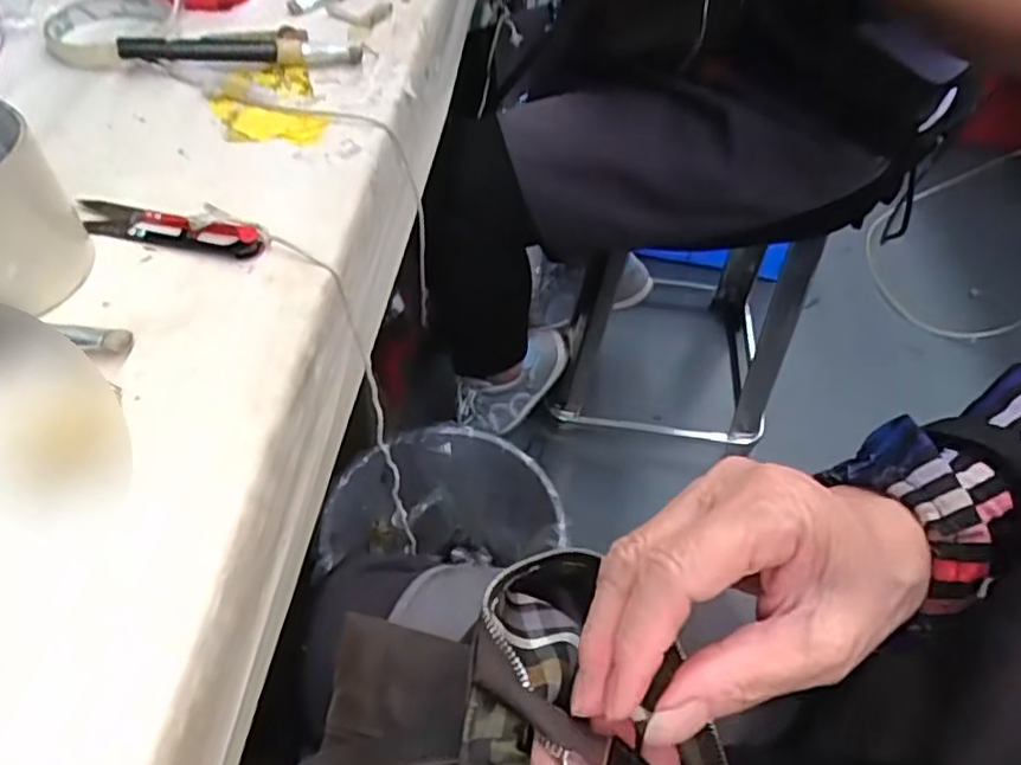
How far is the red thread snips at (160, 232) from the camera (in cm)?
37.4
